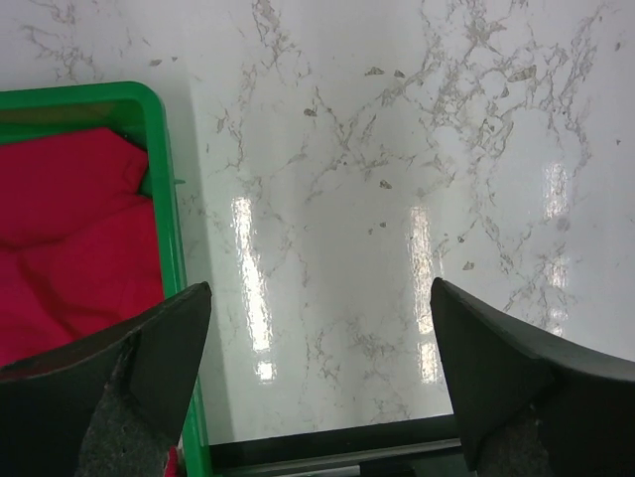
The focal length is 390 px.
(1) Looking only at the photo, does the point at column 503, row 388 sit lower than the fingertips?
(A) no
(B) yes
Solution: B
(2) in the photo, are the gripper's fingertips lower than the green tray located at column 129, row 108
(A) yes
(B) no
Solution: A
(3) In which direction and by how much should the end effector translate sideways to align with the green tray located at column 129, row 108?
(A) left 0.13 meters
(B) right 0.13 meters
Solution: A
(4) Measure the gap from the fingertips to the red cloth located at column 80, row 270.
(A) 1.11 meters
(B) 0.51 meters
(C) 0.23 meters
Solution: C
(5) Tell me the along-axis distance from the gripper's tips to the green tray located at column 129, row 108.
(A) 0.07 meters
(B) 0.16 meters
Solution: B
